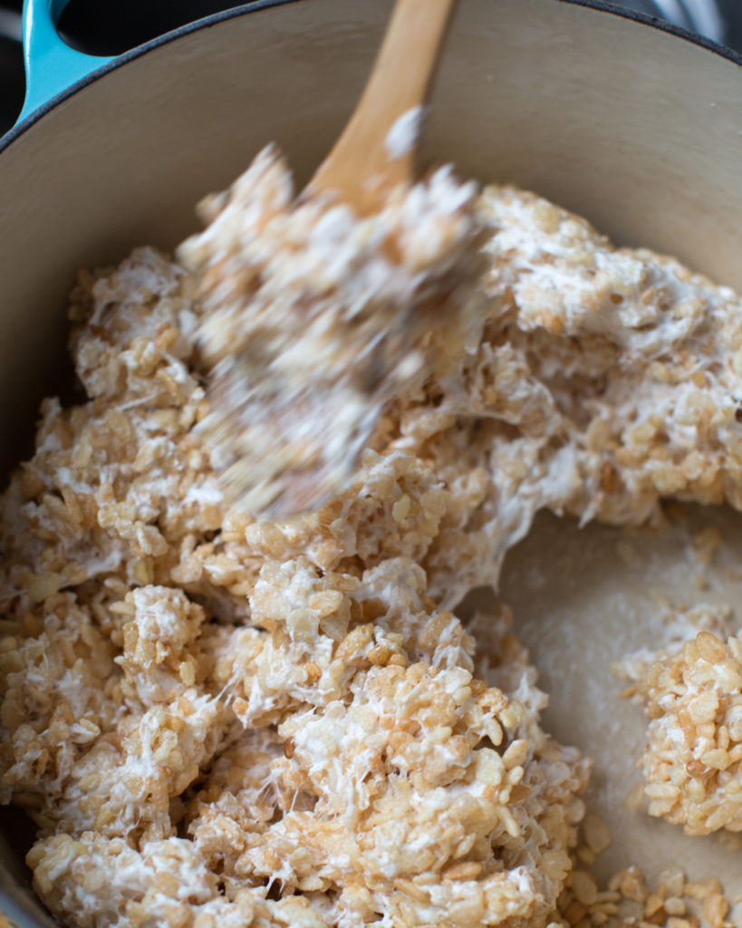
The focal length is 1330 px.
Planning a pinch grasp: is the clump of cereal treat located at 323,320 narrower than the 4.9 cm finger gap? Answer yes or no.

no

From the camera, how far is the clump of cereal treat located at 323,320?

about 34.4 cm

